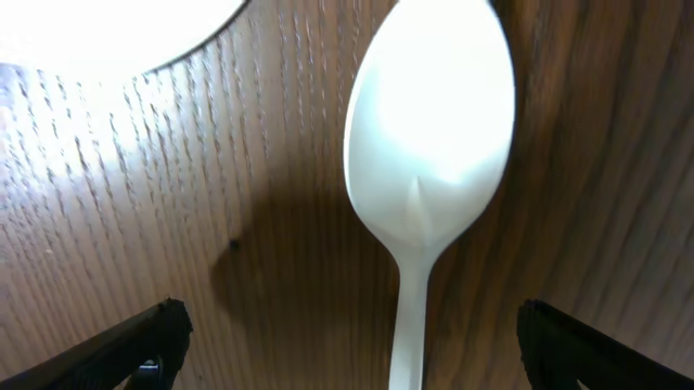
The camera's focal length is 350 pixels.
Does the spoon seen at (432, 101) appear on the left or right relative to the tool tip?
A) right
B) left
=> A)
As the gripper's camera sees it, which way, up or down, to aim at the spoon seen at (432, 101)?
A) down
B) up
=> B)
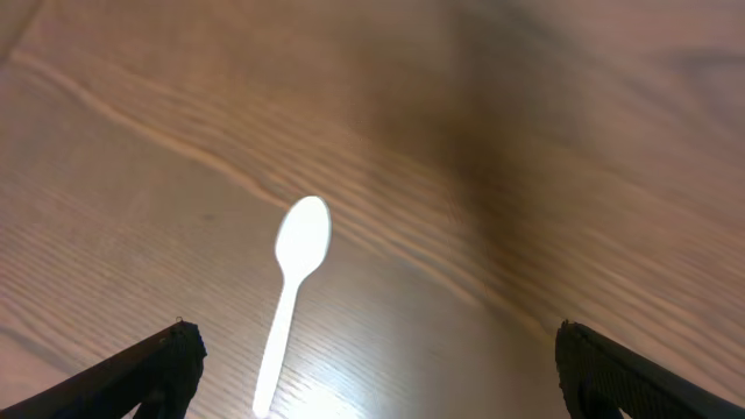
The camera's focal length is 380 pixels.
Does the white spoon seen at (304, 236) appear on the left or right relative to the tool tip?
A) right
B) left
=> B)
